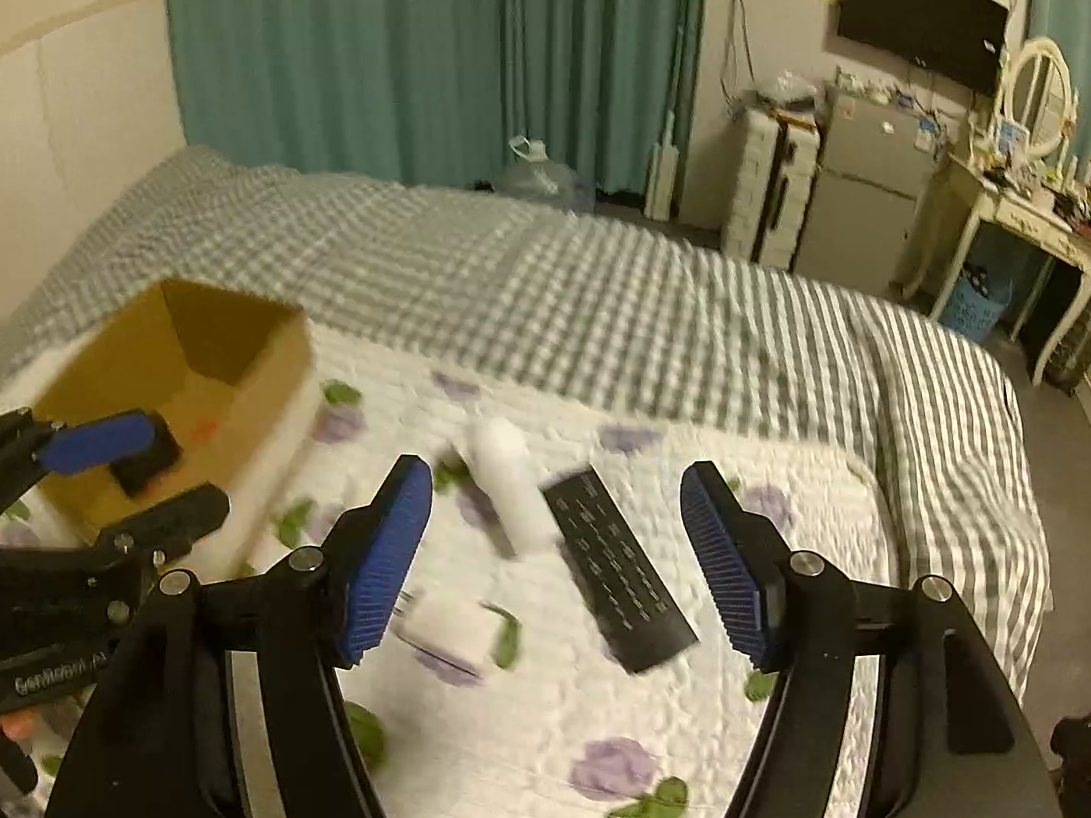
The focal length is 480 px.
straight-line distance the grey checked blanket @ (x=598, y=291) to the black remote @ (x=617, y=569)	258 millimeters
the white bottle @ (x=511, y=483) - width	37 millimeters
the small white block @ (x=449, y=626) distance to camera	244 millimeters
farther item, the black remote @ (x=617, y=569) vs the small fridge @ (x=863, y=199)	the small fridge
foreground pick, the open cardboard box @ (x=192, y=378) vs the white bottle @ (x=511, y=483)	the white bottle
